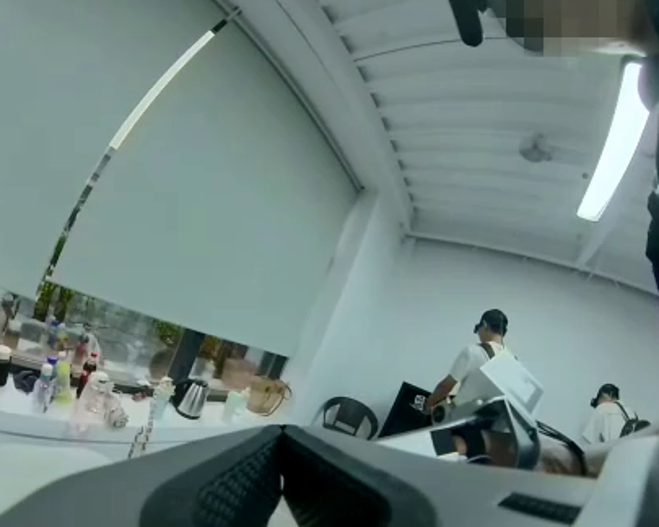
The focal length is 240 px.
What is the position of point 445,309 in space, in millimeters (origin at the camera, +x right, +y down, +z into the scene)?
(1577, 584, 3220)

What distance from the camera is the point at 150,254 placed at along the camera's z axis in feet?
3.385

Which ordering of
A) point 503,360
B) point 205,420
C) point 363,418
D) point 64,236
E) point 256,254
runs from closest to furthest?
point 503,360 → point 64,236 → point 205,420 → point 256,254 → point 363,418

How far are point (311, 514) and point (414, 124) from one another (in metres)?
3.138

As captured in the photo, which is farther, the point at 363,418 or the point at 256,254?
the point at 363,418

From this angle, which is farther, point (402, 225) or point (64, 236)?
point (402, 225)

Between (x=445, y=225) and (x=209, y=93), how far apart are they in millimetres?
3534

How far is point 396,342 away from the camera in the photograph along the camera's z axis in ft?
10.250

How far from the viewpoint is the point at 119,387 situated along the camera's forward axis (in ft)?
3.078

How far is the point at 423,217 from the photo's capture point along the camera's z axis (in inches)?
153.96

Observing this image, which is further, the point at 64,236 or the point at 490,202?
the point at 490,202

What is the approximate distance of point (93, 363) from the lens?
75.1 cm

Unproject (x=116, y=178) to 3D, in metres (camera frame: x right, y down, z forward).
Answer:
(-0.929, -0.434, 0.851)

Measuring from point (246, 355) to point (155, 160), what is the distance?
60.81 inches

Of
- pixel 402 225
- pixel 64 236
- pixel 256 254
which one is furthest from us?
pixel 402 225

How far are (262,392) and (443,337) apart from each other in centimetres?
239.0

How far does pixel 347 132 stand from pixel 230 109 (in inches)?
55.47

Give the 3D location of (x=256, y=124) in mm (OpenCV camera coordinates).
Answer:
(-467, -978, 1576)

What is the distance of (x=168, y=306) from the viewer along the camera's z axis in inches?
44.52

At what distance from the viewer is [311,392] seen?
221.8cm

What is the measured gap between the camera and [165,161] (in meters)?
1.059

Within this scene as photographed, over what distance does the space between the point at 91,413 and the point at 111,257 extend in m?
0.737

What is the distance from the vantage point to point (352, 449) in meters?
0.073
